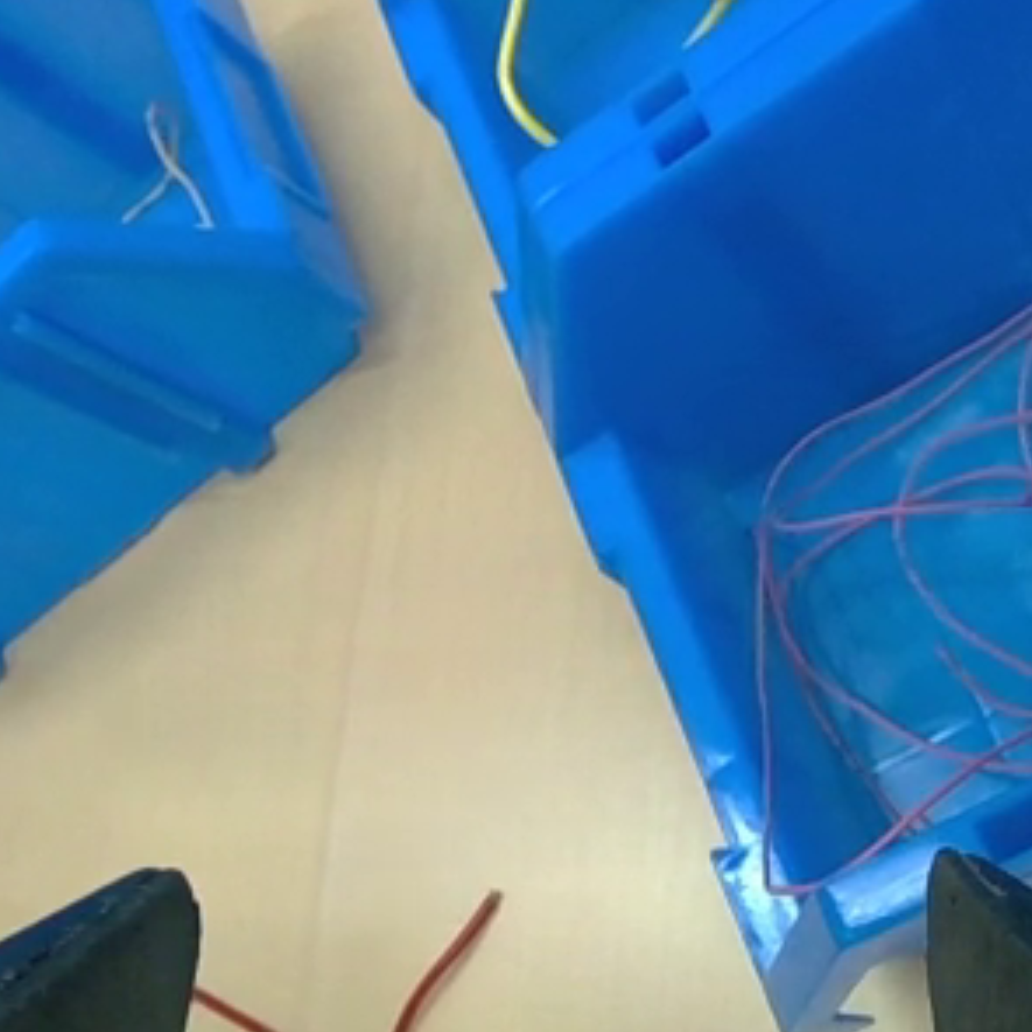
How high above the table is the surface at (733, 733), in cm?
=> 5.5
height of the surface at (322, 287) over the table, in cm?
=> 3.9
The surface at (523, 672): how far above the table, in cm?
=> 0.0
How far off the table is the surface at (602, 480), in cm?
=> 5.6
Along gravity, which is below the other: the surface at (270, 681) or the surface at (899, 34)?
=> surface at (270, 681)
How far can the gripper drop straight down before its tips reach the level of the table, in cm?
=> 18.3
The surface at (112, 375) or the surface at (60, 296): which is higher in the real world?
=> surface at (60, 296)
